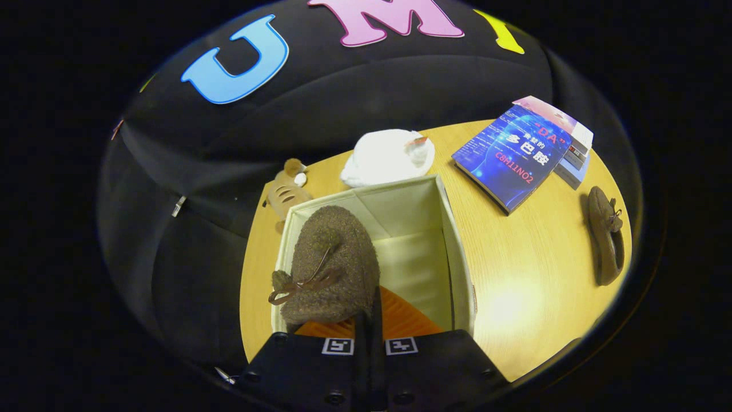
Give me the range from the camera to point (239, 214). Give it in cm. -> 74.0
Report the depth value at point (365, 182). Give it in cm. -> 31.3
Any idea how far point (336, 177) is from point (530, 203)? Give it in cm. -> 49.1
